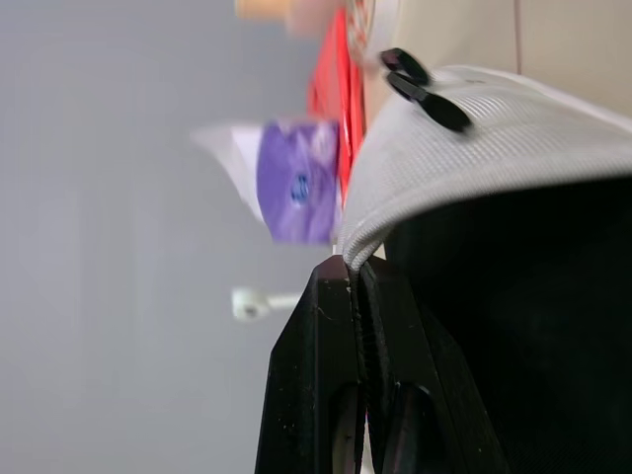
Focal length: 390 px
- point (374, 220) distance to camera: 78 mm
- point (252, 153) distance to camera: 376 mm
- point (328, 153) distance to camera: 341 mm
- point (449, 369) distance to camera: 60 mm
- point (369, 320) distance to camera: 70 mm
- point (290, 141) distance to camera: 343 mm
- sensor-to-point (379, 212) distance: 78 mm
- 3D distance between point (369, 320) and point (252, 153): 328 mm
